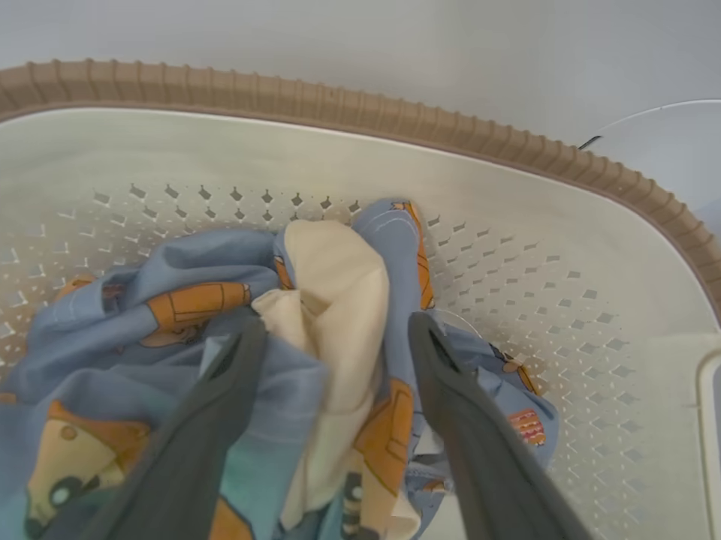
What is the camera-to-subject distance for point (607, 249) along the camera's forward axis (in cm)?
13.7

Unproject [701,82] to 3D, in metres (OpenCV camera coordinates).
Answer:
(0.136, -0.075, 0.147)

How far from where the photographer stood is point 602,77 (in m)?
0.147

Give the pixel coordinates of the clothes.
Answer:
[167,300]

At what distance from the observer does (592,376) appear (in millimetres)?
173

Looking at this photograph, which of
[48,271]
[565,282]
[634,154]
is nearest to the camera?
[48,271]

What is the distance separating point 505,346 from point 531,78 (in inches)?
5.05

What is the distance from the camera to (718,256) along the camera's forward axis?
0.400 feet

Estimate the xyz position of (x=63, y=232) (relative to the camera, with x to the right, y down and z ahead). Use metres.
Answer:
(-0.100, -0.013, 0.119)

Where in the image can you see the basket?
[393,112]

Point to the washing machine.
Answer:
[393, 45]

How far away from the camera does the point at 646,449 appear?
15.6 cm

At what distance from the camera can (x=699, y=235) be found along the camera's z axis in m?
0.121

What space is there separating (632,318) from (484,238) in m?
0.068

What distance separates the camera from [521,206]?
0.132 m

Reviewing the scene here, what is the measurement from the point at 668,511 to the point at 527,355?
0.260ft

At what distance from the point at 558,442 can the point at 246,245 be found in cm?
18.0

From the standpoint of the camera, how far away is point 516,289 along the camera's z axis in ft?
0.554

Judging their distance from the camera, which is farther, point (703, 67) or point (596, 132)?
point (596, 132)

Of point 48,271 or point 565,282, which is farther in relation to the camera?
point 565,282
